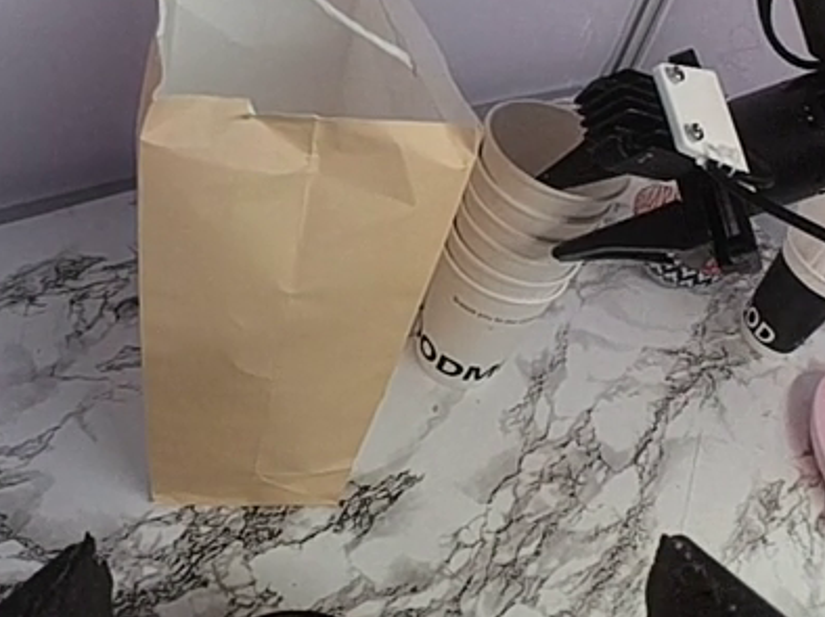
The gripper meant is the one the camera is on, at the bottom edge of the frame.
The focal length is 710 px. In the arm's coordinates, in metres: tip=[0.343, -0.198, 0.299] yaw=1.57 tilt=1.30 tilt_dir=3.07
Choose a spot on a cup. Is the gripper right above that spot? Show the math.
Cup: at (472, 323)
Going straight down, the gripper lands: below the image
Error right in the image ≈ 0.114 m
Error up in the image ≈ 0.251 m
Image right, in the arm's axes = (cos(yaw), sin(yaw)) = (cos(1.57), sin(1.57)) = (0.001, 1.000)
Image up, in the arm's axes = (-sin(yaw), cos(yaw)) = (-1.000, 0.001)
Move = error right * image right + error up * image up = 0.114 * (0.001, 1.000) + 0.251 * (-1.000, 0.001) = (-0.251, 0.114) m
Goal = tip + move = (0.343, -0.198) + (-0.251, 0.114) = (0.092, -0.084) m
Distance to move = sqrt((-0.251)^2 + 0.114^2) = 0.276 m
Lined up (within 0.02 m)? 0.276 >= 0.02, so no
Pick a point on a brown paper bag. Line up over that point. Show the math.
Brown paper bag: at (308, 132)
Going straight down, the gripper lands: below the image
Error right in the image ≈ -0.014 m
Error up in the image ≈ 0.152 m
Image right, in the arm's axes = (cos(yaw), sin(yaw)) = (cos(1.57), sin(1.57)) = (0.001, 1.000)
Image up, in the arm's axes = (-sin(yaw), cos(yaw)) = (-1.000, 0.001)
Move = error right * image right + error up * image up = -0.014 * (0.001, 1.000) + 0.152 * (-1.000, 0.001) = (-0.152, -0.014) m
Goal = tip + move = (0.343, -0.198) + (-0.152, -0.014) = (0.191, -0.212) m
Distance to move = sqrt((-0.152)^2 + (-0.014)^2) = 0.153 m
Lined up before moving (within 0.02 m)? 0.153 >= 0.02, so no
